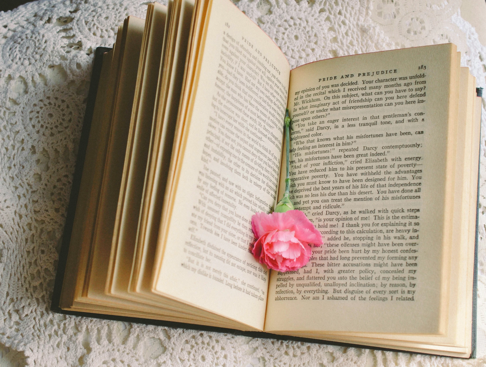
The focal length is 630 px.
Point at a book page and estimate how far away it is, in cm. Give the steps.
Position in the image: (370, 192)
Edge pixels: (357, 330), (386, 51)
Size in pixels = √((386 - 357)² + (330 - 51)²) = 281 px
Actual size ≈ 17.2 cm
Depth = focal length × actual size / size in pixels = 630 × 17.2 / 281 = 38.6 cm
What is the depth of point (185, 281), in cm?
34.3
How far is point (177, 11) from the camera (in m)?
0.37
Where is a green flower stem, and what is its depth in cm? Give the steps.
Position in the image: (287, 195)
Edge pixels: (284, 211), (287, 108)
Size in pixels = √((287 - 284)² + (211 - 108)²) = 103 px
Actual size ≈ 6.5 cm
Depth = focal length × actual size / size in pixels = 630 × 6.5 / 103 = 39.8 cm
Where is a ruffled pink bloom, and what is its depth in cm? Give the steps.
Position in the image: (284, 239)
Edge pixels: (255, 235), (322, 244)
Size in pixels = √((322 - 255)² + (244 - 235)²) = 68 px
Actual size ≈ 4.1 cm
Depth = focal length × actual size / size in pixels = 630 × 4.1 / 68 = 38.0 cm
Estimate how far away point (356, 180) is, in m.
0.39
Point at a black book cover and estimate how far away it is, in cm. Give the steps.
Position in the image: (181, 324)
Edge pixels: (71, 202), (473, 356)
Size in pixels = √((473 - 71)² + (356 - 202)²) = 430 px
Actual size ≈ 28.9 cm
Depth = focal length × actual size / size in pixels = 630 × 28.9 / 430 = 42.3 cm
